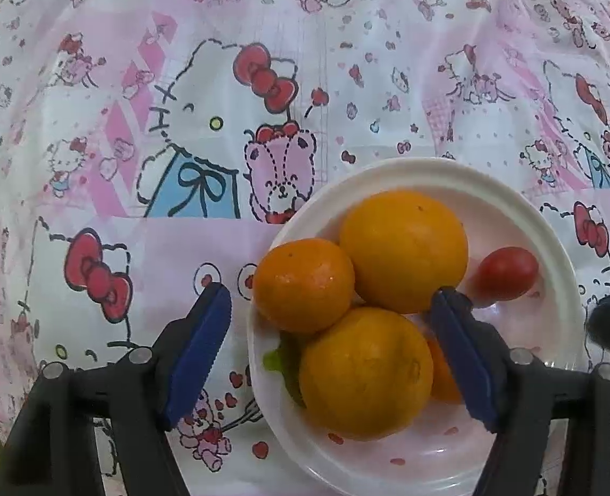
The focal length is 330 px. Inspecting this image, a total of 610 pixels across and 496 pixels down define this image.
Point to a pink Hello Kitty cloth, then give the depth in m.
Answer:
(199, 117), 0.181 m

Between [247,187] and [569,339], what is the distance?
8.59 inches

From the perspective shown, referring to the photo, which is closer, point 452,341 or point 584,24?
point 452,341

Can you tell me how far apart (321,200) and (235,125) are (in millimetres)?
71

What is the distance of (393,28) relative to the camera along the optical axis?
205 millimetres

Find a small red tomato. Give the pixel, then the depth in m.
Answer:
(508,273), 0.163 m

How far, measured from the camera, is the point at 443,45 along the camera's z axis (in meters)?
0.213

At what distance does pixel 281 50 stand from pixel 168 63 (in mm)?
80

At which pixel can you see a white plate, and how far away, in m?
(516, 203), 0.176 m

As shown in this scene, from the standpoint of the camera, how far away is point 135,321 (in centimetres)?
15.1

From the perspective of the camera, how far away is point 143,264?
0.518ft

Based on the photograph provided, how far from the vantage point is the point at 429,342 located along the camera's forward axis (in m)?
0.151

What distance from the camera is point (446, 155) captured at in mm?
197

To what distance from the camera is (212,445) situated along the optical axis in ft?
0.495

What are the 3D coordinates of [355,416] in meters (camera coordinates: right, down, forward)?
(0.019, 0.069, 0.122)

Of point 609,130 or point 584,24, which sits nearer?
point 609,130

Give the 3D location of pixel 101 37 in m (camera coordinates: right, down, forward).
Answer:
(-0.157, -0.147, 0.174)

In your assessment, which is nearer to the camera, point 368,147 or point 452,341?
point 452,341

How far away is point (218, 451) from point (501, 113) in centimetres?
29.7

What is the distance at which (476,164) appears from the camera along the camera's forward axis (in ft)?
0.652
